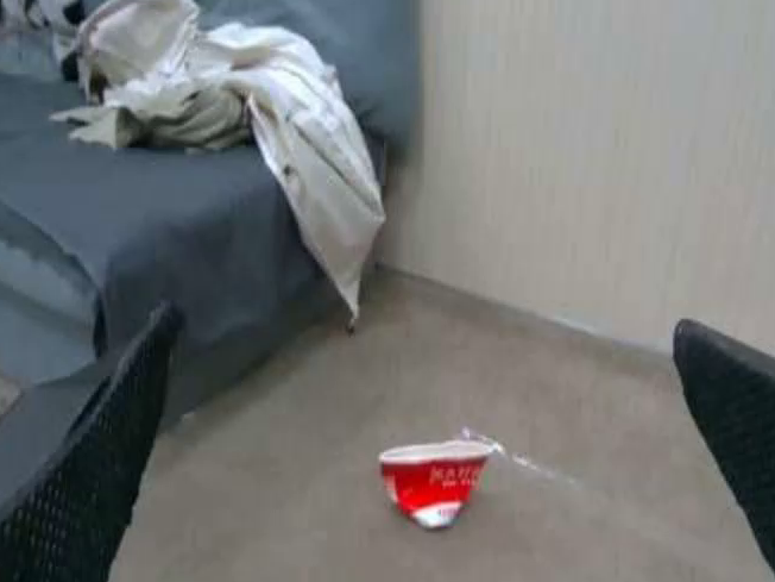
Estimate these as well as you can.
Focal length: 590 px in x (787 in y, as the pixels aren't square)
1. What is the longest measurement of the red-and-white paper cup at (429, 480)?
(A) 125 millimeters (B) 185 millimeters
(A) 125 millimeters
